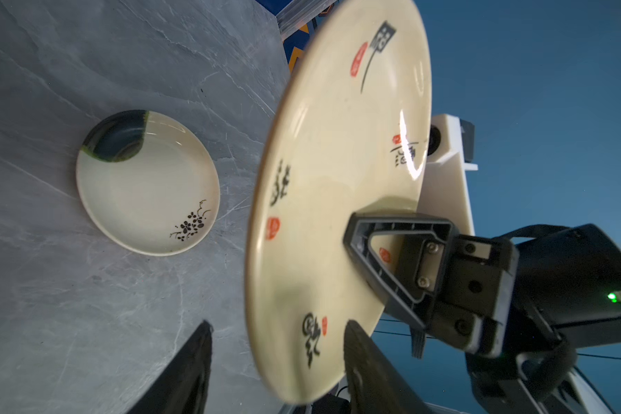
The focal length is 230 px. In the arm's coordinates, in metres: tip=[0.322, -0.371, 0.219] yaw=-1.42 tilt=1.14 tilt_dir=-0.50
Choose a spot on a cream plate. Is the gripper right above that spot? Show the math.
Cream plate: at (147, 177)
Where the gripper would land: (277, 337)
Gap right in the image ~ 0.020 m, ignoring height (the point only appears left of the landing spot because of the viewpoint)
Gap up in the image ~ 0.132 m
Image right, in the arm's axes = (cos(yaw), sin(yaw)) = (cos(-1.42), sin(-1.42)) = (0.150, -0.989)
Image up, in the arm's axes = (-sin(yaw), cos(yaw)) = (0.989, 0.150)
Move = gap right * image right + gap up * image up = 0.020 * (0.150, -0.989) + 0.132 * (0.989, 0.150) = (0.134, 0.000) m
New position = tip + move = (0.322, -0.371) + (0.134, 0.000) = (0.456, -0.371) m
Length of the move = sqrt(0.134**2 + 0.000**2) = 0.134 m
Lined up (within 0.02 m)? 0.134 >= 0.02, so no
